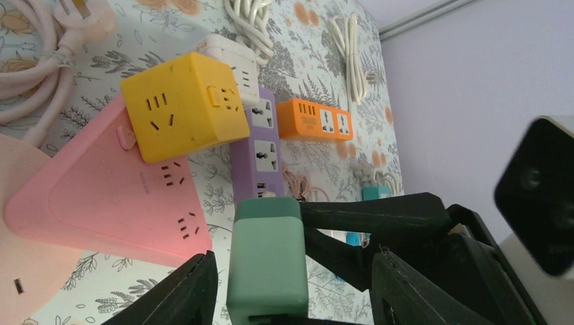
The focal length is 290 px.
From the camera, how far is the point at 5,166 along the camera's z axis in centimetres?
15.2

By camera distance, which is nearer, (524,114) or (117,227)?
(117,227)

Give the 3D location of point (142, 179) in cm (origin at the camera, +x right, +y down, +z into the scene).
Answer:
(-9.8, 1.2, 19.7)

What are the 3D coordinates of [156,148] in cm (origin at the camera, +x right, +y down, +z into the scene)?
(-8.8, -0.9, 19.5)

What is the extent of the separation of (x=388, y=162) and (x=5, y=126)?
650mm

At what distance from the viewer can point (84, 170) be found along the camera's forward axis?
0.534 ft

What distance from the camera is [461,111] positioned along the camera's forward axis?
708mm

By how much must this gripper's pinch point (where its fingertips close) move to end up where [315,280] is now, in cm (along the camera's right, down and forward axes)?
(3.4, 12.7, 30.0)

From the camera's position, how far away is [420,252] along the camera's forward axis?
0.476ft

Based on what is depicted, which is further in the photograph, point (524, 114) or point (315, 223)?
point (524, 114)

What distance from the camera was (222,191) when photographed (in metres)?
0.304

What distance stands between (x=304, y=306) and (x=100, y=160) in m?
0.149

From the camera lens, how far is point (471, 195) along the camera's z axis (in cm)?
68.4

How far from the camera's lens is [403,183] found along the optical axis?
30.79 inches

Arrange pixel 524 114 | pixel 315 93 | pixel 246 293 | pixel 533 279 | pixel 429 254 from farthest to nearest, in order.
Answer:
pixel 524 114, pixel 315 93, pixel 429 254, pixel 533 279, pixel 246 293

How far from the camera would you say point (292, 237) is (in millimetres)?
103

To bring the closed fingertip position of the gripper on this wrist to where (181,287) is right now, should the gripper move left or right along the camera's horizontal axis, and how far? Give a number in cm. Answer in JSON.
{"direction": "left", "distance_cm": 2.7}

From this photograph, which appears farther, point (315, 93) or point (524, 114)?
point (524, 114)

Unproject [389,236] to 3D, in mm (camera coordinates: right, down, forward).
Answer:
(47, 35, 135)

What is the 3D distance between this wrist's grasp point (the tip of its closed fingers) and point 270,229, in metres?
0.016

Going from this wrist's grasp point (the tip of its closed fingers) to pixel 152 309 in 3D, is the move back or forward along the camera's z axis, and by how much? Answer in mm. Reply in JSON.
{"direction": "back", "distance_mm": 36}

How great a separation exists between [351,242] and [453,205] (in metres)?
0.294

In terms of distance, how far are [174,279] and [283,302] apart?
0.034 meters

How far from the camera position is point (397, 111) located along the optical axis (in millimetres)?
807

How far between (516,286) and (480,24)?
2.580 ft

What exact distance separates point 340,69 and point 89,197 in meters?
0.503

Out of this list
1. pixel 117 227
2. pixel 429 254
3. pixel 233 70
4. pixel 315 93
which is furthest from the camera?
pixel 315 93
